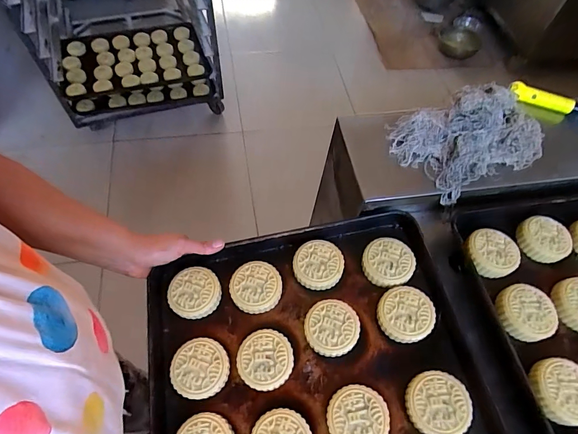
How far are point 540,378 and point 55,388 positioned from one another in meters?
0.50

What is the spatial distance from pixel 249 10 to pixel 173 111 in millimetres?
1176

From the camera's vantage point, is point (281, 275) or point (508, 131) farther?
point (508, 131)

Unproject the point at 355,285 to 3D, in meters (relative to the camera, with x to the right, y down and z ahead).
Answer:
(0.095, 0.099, 0.521)

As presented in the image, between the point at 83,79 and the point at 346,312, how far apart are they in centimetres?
148.0

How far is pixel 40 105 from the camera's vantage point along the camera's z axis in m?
1.61

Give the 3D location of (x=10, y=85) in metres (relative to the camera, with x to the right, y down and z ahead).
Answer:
(-1.190, -0.561, 1.547)

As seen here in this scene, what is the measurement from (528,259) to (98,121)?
169.0 cm

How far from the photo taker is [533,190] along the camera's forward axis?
0.60 metres

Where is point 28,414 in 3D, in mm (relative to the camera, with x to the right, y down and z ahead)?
(-159, 120, 220)

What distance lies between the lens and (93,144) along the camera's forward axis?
167.2 centimetres

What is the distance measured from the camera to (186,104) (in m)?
1.62

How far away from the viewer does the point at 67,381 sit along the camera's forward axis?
0.829 feet

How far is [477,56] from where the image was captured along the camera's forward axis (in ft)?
7.88

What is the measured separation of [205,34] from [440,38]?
5.758 feet

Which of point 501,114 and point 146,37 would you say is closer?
point 501,114

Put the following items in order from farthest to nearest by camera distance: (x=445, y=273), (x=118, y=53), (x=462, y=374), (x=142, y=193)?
1. (x=142, y=193)
2. (x=118, y=53)
3. (x=445, y=273)
4. (x=462, y=374)

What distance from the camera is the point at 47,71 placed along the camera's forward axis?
1.31 meters

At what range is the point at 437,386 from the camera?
430 millimetres

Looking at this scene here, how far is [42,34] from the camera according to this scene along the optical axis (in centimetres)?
130.5

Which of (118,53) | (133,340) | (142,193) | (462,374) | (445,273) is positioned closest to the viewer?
(462,374)

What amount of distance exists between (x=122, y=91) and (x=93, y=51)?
0.755ft

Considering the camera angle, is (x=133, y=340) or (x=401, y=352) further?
(x=133, y=340)
